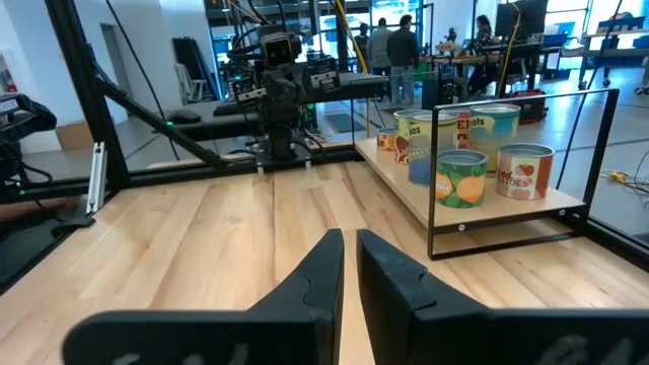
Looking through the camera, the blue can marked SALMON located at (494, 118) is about 46.4 cm away.
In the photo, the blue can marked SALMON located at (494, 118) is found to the right of the gripper.
